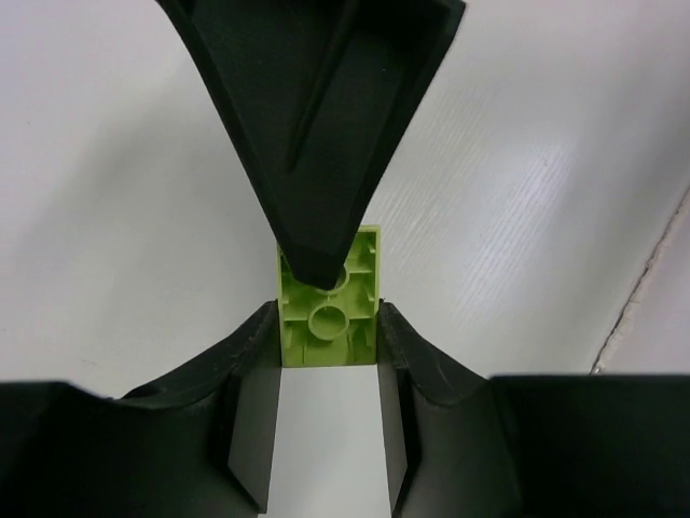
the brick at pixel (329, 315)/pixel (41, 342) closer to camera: brick at pixel (329, 315)
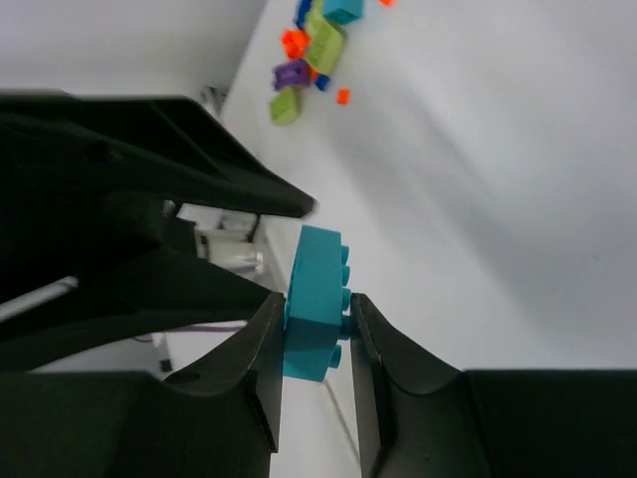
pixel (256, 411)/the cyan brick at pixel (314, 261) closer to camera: pixel (256, 411)
